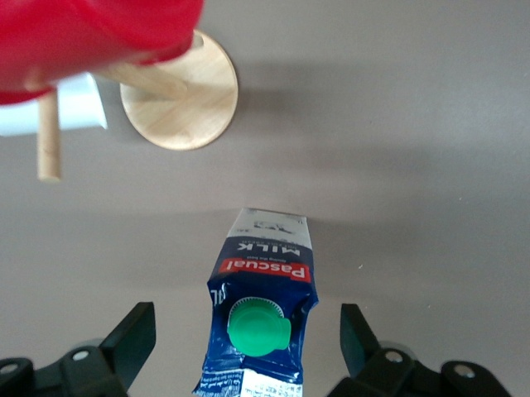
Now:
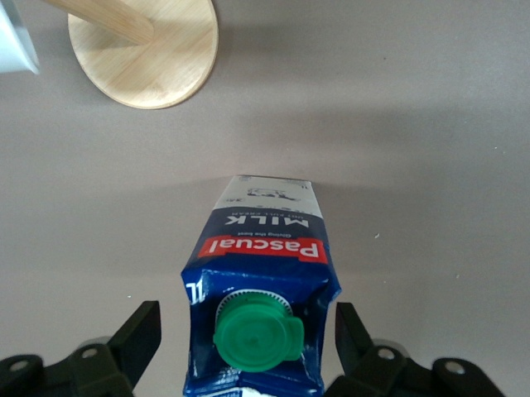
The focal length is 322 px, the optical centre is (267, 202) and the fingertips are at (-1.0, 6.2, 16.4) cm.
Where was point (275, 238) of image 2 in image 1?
[274, 262]
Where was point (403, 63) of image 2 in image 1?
[386, 124]
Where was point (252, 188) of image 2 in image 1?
[258, 221]
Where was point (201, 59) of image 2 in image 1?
[223, 114]
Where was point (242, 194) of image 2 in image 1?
[249, 226]
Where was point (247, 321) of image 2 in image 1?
[251, 319]
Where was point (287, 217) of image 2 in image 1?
[284, 246]
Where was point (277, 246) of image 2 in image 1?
[275, 267]
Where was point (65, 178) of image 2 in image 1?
[102, 201]
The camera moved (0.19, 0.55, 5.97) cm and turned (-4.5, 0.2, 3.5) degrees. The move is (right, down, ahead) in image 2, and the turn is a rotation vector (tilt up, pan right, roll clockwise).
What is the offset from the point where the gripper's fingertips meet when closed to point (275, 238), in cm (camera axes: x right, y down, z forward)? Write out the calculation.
Match in image 1: (274, 262)
Lens distortion: small
Without the rotation = (274, 262) rotated by (4.5, -0.2, -3.5) degrees = (276, 236)
Shift in y = 236 - 238 = -2 px, too small to triangulate
Estimated depth ~ 15.9 cm
Right of the camera = (x - centre x) * depth / focal length = (275 - 267) * 15.9 / 322 = 0.4 cm
Down from the camera = (y - centre y) * depth / focal length = (238 - 202) * 15.9 / 322 = 1.8 cm
Offset = (right, down, depth) - fingertips = (0.4, 1.8, 15.9) - (-1.0, 6.2, 16.4) = (1.4, -4.4, -0.5) cm
Between the fingers? no
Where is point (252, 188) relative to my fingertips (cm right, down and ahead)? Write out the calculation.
Match in image 1: (258, 221)
Lens distortion: small
Without the rotation = (258, 221) rotated by (4.5, -0.2, -3.5) degrees = (257, 196)
Shift in y = 196 - 188 = 8 px, too small to triangulate
Estimated depth ~ 25.3 cm
Right of the camera = (x - centre x) * depth / focal length = (252 - 267) * 25.3 / 322 = -1.2 cm
Down from the camera = (y - centre y) * depth / focal length = (188 - 202) * 25.3 / 322 = -1.1 cm
Offset = (right, down, depth) - fingertips = (-1.2, -1.1, 25.3) - (-1.0, 6.2, 16.4) = (-0.2, -7.3, 8.9) cm
Between the fingers? no
